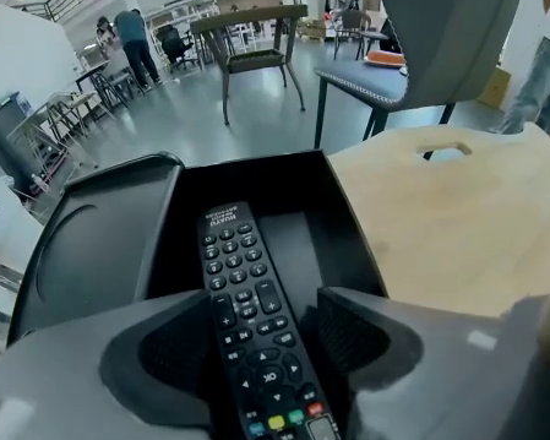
<question>What's the distance from my viewpoint to the black remote control at pixel <234, 264>? (in inches) Round it. Spell it out.</question>
<answer>Five inches</answer>
<question>I need the depth offset of point <401, 166> relative to point <101, 191>, please. (in inches) Round it. Spell it out.</question>
<answer>Three inches</answer>
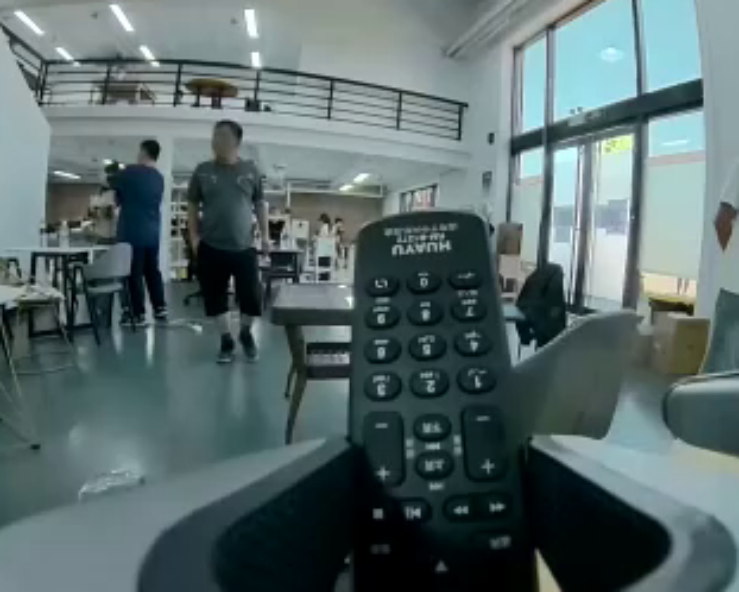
<question>What's the distance from my viewpoint to point <317, 124>? (in inches) Round it. Spell it out.</question>
<answer>Two hundred ten inches</answer>
<question>I need the depth offset of point <504, 129> relative to point <191, 400>, please. (in inches) Round it. Spell it out.</question>
<answer>One hundred nineteen inches</answer>
